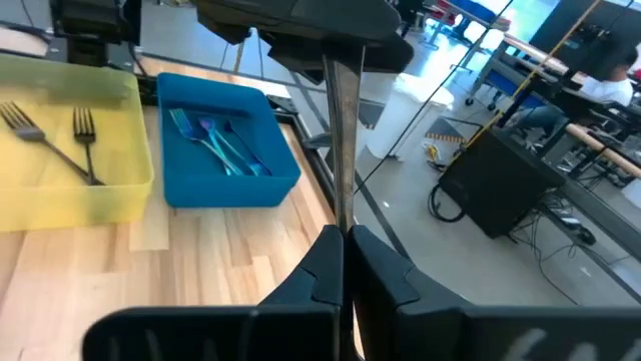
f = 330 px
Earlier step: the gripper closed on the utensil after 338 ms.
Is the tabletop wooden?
Yes, it looks wooden.
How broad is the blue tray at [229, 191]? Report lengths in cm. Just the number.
19.5
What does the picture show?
A gripper holding a metal utensil near two bins of cutlery on a wooden table.
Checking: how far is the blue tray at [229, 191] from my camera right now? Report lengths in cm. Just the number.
43.4
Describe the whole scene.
A black gripper holds a metal utensil upright above a wooden tabletop. On the table are a yellow bin with dark grey forks and a blue bin with shiny bluish utensils. Beyond the table is a room with a pale floor, cables, dark equipment and a person in a white top.
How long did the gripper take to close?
338 ms
